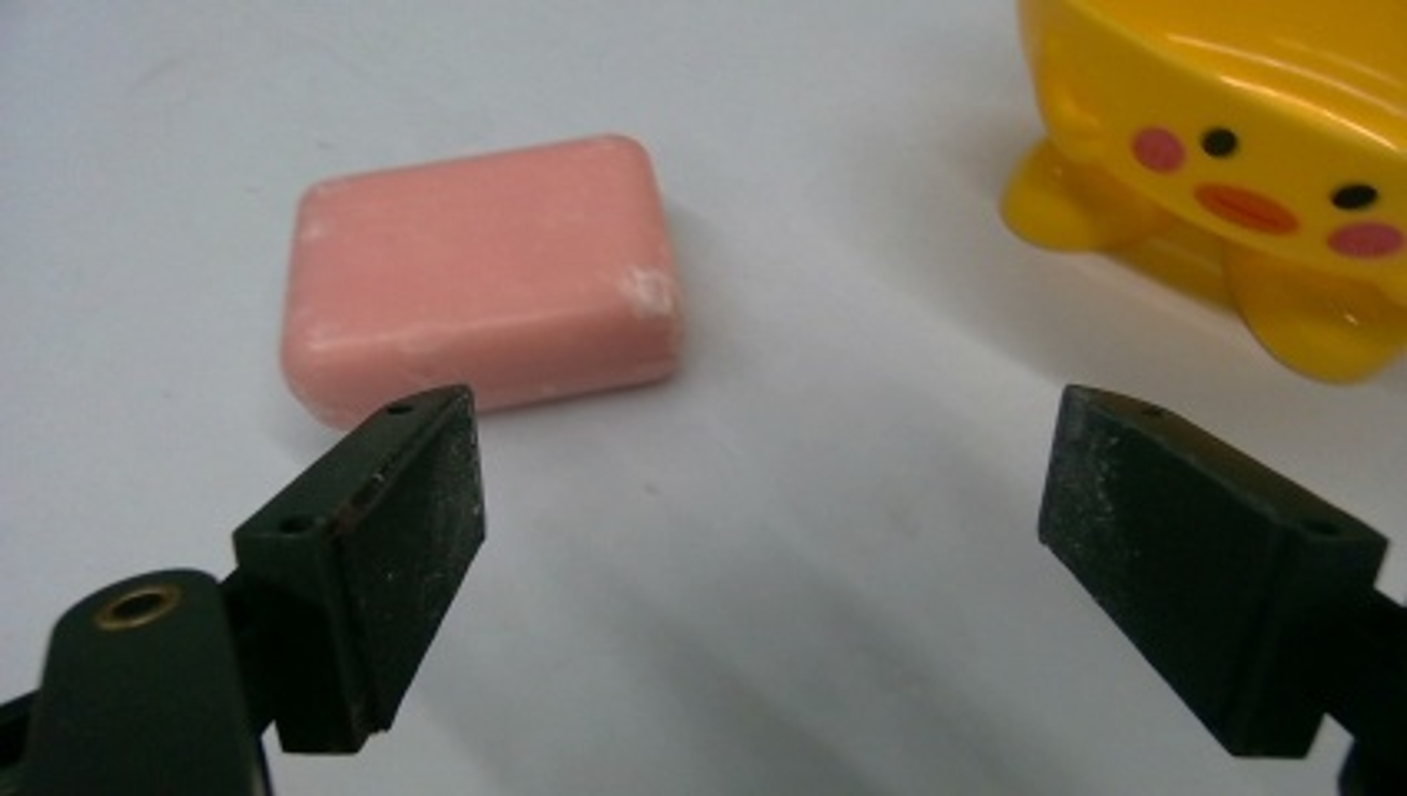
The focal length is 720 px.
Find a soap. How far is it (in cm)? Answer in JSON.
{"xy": [482, 270], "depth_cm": 13.9}
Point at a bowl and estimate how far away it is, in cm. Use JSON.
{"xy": [1239, 157], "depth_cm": 12.1}
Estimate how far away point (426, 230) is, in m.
0.144
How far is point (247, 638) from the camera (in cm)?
6.5
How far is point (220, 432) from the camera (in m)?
0.155
